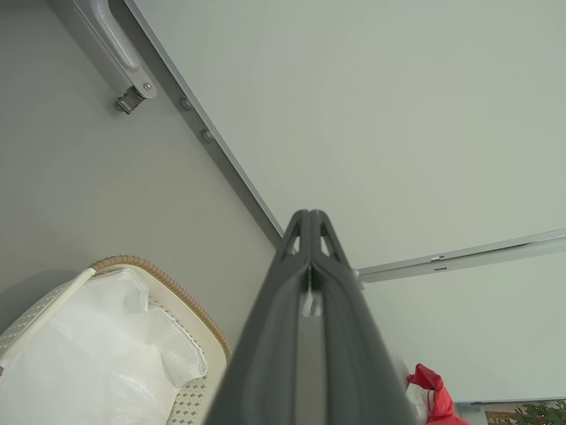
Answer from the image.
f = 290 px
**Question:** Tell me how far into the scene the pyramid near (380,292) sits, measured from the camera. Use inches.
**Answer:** I can't spot any pyramid.

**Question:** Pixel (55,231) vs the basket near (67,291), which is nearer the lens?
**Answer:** the basket near (67,291)

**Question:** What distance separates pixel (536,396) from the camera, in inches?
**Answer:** approximately 40.1 in

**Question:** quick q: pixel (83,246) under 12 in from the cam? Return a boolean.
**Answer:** false

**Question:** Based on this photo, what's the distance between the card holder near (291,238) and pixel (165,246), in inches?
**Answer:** I don't see any card holder in this image.

